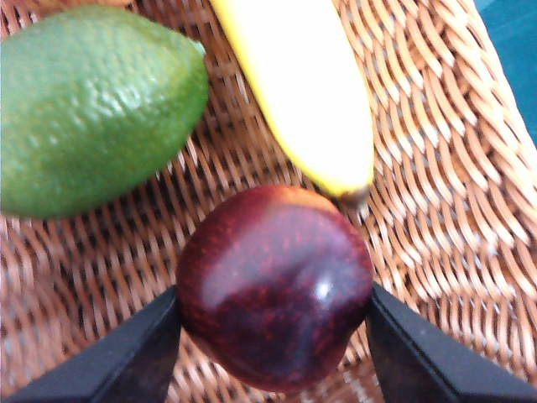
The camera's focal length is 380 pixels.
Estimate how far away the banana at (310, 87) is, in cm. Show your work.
Real size ≈ 3.6 cm
Edges: (262, 111), (356, 66)
Size in the image = √((356 - 262)² + (111 - 66)²) = 104 px
Depth = focal length × real size / size in the image = 380 × 3.6 / 104 = 13.2 cm
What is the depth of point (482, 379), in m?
0.071
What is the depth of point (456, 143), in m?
0.129
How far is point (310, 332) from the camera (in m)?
0.091
